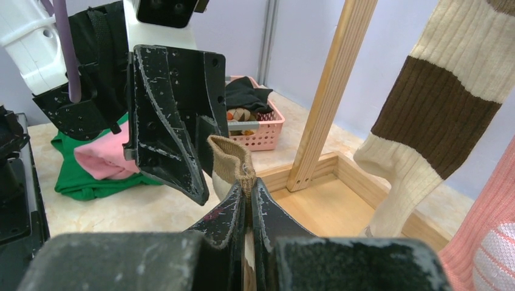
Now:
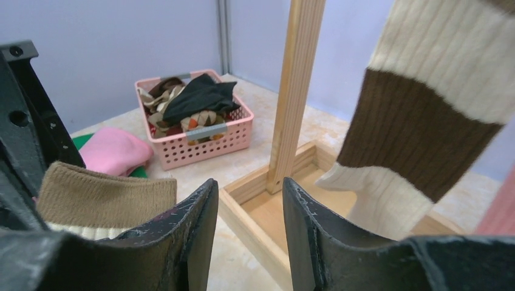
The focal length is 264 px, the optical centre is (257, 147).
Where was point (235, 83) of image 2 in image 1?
[271, 90]
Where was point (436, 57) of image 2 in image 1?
[459, 50]
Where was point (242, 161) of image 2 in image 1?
[266, 160]
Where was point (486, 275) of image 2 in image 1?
on the gripper
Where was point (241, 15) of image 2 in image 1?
[285, 34]
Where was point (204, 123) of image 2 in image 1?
[239, 119]
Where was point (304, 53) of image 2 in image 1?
[344, 64]
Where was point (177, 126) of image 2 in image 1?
hidden
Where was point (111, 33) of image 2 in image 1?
hidden
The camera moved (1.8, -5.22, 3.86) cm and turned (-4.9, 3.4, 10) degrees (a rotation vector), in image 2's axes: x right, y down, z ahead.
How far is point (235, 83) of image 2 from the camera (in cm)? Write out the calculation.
Match in image 1: (271, 90)
Lens distortion: small
With the camera's turn undone = (271, 90) rotated by (4.9, -3.4, -10) degrees = (243, 66)
Shift in y = 66 − 83 = -17 px
Pixels from centre = 66 − 147 = -81 px
Depth = (focal length × move down − pixels from centre × move ahead) ÷ shift = (264 × (-5.22) − (-81) × 3.86) ÷ (-17) = (-1378.08 − (-312.66)) ÷ (-17) = -1065.42 ÷ (-17) = 62.7 cm
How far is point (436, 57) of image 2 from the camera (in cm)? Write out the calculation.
Match in image 1: (459, 50)
Lens distortion: small
With the camera's turn undone = (459, 50) rotated by (4.9, -3.4, -10) degrees = (421, -5)
Shift in y = -5 − 57 = -62 px
Pixels from centre = -5 − 147 = -152 px
Depth = (focal length × move down − pixels from centre × move ahead) ÷ shift = (264 × (-5.22) − (-152) × 3.86) ÷ (-62) = (-1378.08 − (-586.72)) ÷ (-62) = -791.36 ÷ (-62) = 12.8 cm
